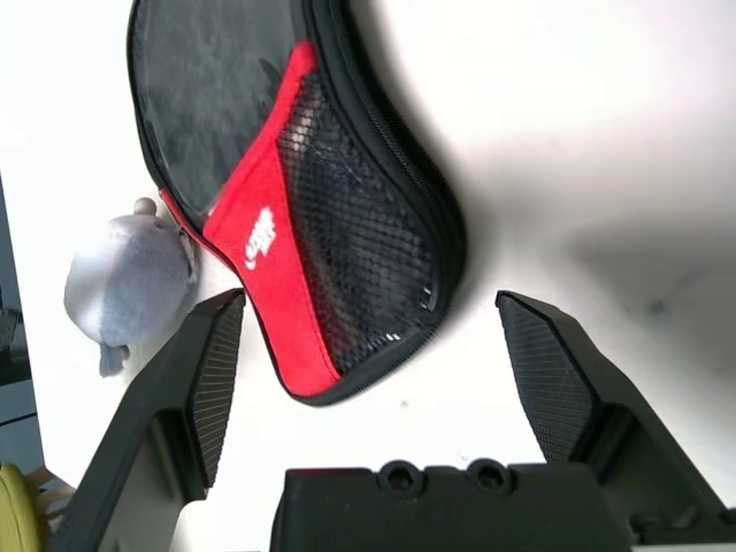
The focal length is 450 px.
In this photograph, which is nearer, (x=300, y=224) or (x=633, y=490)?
(x=633, y=490)

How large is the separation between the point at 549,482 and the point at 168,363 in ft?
0.23

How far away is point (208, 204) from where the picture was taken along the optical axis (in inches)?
10.24

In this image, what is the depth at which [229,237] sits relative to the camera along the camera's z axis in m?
0.25

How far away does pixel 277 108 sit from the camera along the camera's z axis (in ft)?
0.67

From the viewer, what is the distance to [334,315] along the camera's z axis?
8.01 inches

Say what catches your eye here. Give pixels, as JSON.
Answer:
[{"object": "fluffy ball", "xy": [130, 284]}]

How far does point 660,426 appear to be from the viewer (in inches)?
3.09

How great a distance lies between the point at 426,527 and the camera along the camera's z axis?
0.189 feet

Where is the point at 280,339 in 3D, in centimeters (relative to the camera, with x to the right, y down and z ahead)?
(-4.2, 3.3, 23.4)

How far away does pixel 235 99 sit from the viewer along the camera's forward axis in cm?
22.8

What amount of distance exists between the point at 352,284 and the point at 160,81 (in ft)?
0.61

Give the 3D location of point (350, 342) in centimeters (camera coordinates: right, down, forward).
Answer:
(-0.5, 2.9, 19.9)

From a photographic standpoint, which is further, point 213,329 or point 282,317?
point 282,317

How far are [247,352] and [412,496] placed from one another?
239 millimetres

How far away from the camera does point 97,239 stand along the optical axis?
0.926 ft

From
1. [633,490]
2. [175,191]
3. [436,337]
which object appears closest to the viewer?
[633,490]

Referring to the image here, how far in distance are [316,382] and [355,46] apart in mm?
152
